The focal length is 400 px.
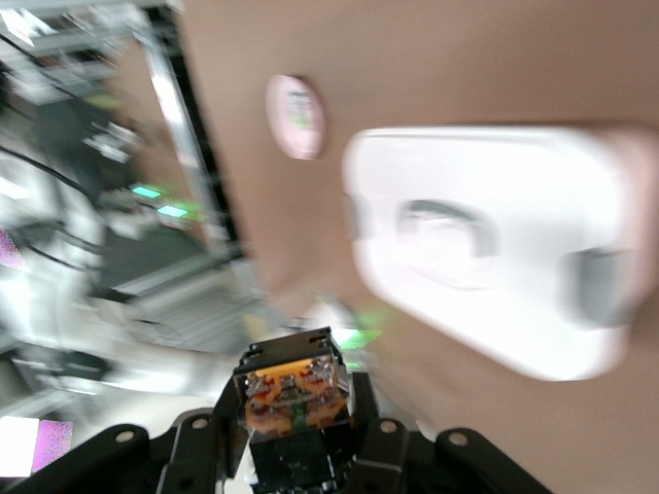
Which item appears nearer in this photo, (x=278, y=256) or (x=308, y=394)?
(x=308, y=394)

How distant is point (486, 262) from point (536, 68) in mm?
230

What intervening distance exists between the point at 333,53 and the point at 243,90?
467 millimetres

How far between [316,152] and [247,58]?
35.0 cm

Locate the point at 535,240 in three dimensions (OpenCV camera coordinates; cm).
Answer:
(17.0, -0.7, 33.1)

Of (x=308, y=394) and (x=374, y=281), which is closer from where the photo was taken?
(x=308, y=394)

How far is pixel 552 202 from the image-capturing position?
1.009 ft

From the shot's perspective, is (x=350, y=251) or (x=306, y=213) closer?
(x=350, y=251)

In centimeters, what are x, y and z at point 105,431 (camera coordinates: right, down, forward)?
(-6.3, 5.1, 11.0)

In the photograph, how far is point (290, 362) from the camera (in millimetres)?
127

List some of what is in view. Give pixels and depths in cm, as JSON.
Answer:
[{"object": "pink plate", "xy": [297, 116], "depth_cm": 90.1}, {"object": "orange switch", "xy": [292, 392], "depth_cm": 12.5}]

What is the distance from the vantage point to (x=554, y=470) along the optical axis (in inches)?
24.99

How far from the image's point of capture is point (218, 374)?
0.950m

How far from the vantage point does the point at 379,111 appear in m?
0.672

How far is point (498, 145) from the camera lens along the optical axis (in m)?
0.329

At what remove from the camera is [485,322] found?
416 millimetres

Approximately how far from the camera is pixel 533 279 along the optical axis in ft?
1.134

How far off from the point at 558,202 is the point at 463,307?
0.168 metres
